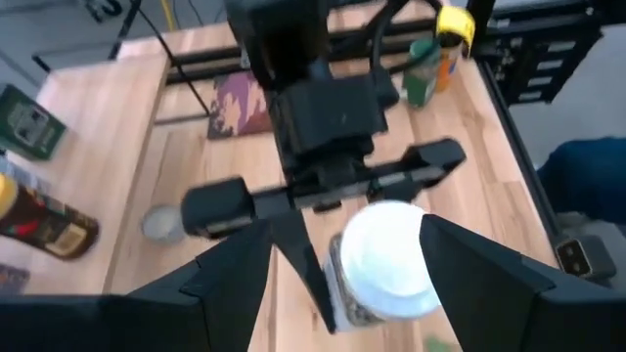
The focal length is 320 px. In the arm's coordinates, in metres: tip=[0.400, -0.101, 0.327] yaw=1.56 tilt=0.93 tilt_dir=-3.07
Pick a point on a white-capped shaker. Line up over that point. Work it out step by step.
White-capped shaker: at (383, 263)
Spot straight below the gripper: (346, 248)
Error right in the picture ≈ 0.013 m
Error up in the picture ≈ -0.007 m
Picture right, in the arm's axes = (cos(yaw), sin(yaw)) = (cos(1.56), sin(1.56)) = (0.011, 1.000)
Picture up, in the arm's axes = (-sin(yaw), cos(yaw)) = (-1.000, 0.011)
Move = error right × picture right + error up × picture up = 0.013 × (0.011, 1.000) + (-0.007) × (-1.000, 0.011) = (0.007, 0.013) m
Target = tip + move = (0.400, -0.101) + (0.007, 0.013) = (0.407, -0.088) m
Distance to move = √(0.007² + 0.013²) = 0.015 m
Lined up already (within 0.02 m)? 0.015 < 0.02, so yes
